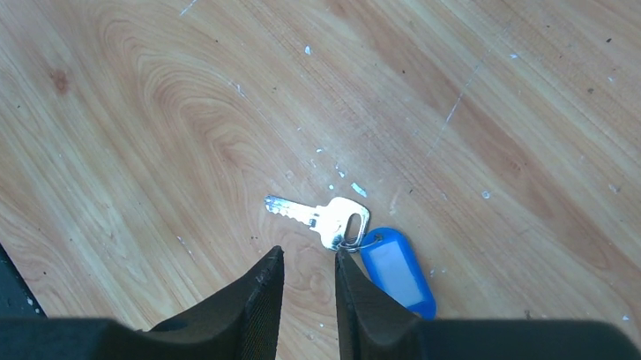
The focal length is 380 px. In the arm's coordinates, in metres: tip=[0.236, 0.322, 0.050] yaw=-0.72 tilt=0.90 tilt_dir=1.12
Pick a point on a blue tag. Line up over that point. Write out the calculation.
Blue tag: pixel (388, 256)
Going straight down, the gripper lands at: (332, 246)
Gap right in the picture: about 0.027 m
Gap up in the picture: about -0.003 m
Picture right, in the arm's axes = (cos(yaw), sin(yaw)) = (cos(-0.72), sin(-0.72)) = (0.752, -0.659)
Picture up, in the arm's axes = (-sin(yaw), cos(yaw)) = (0.659, 0.752)
Move = gap right * picture right + gap up * picture up = 0.027 * (0.752, -0.659) + (-0.003) * (0.659, 0.752) = (0.018, -0.020) m
Goal = tip + move = (0.236, 0.322) + (0.018, -0.020) = (0.254, 0.302) m
Length of the move = sqrt(0.018^2 + (-0.020)^2) = 0.027 m
Lined up to begin with (within 0.02 m)? 0.027 >= 0.02, so no
